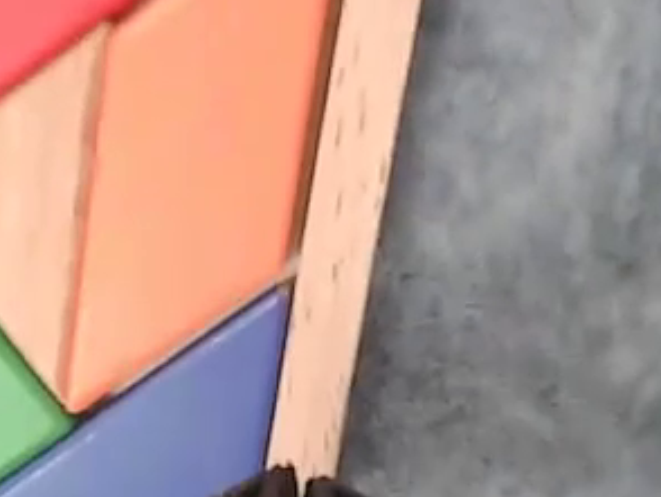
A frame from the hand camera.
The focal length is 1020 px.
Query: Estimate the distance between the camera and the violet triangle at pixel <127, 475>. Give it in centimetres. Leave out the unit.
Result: 13.6
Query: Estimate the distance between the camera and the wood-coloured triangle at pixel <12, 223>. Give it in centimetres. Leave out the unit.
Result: 13.0
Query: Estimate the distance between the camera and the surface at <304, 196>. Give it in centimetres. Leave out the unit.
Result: 13.1
